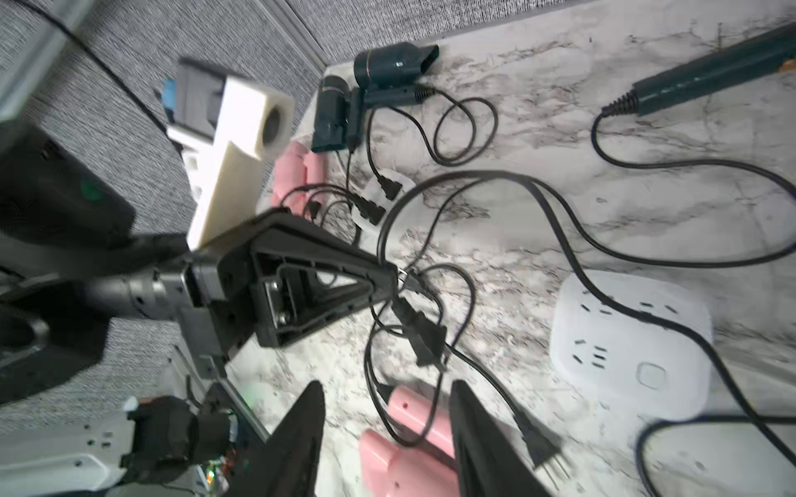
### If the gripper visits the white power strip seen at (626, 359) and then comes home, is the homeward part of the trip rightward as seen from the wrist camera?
no

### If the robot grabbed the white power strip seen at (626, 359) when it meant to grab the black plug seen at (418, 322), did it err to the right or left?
right

